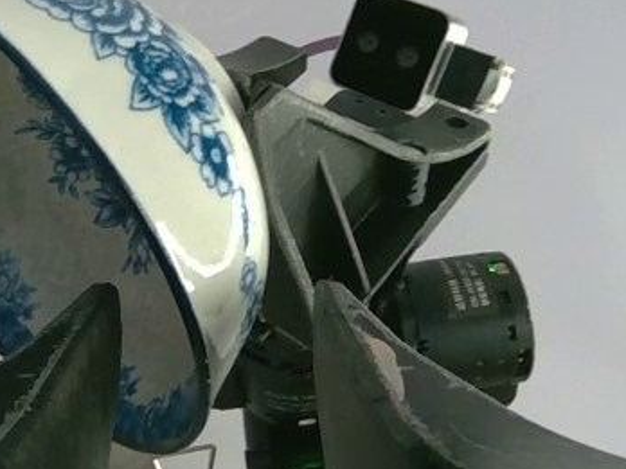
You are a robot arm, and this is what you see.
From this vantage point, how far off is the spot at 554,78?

31.1 inches

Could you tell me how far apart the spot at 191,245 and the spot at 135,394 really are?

2.5 inches

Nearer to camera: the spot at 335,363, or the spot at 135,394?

the spot at 335,363

